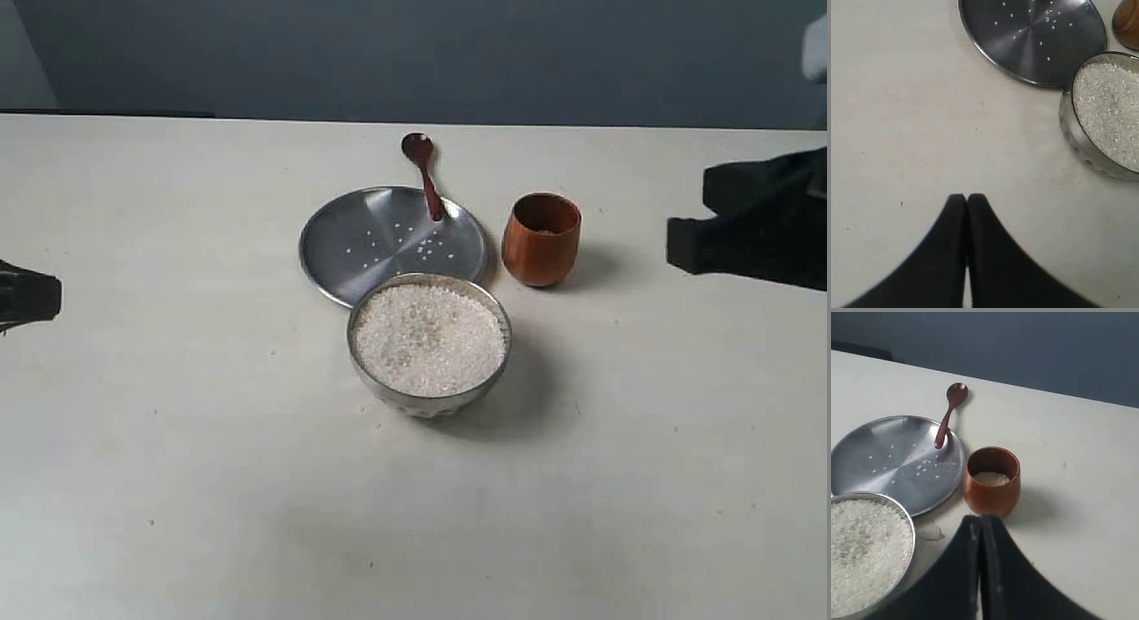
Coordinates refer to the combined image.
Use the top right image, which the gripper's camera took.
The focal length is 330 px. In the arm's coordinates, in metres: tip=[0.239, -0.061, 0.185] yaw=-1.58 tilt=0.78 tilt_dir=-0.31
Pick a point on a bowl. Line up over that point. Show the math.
Bowl: at (1085, 154)
Going straight down, the gripper lands at: (902, 244)
Gap right in the picture ≈ 0.167 m
Gap up in the picture ≈ 0.086 m
Picture right, in the arm's axes = (cos(yaw), sin(yaw)) = (cos(-1.58), sin(-1.58)) = (-0.009, -1.000)
Picture up, in the arm's axes = (-sin(yaw), cos(yaw)) = (1.000, -0.009)
Move = gap right · picture right + gap up · picture up = 0.167 · (-0.009, -1.000) + 0.086 · (1.000, -0.009) = (0.084, -0.168) m
Target = tip + move = (0.239, -0.061) + (0.084, -0.168) = (0.323, -0.229) m
Length of the move = √(0.084² + (-0.168)²) = 0.188 m
Lined up already (within 0.02 m)? 0.188 ≥ 0.02, so no
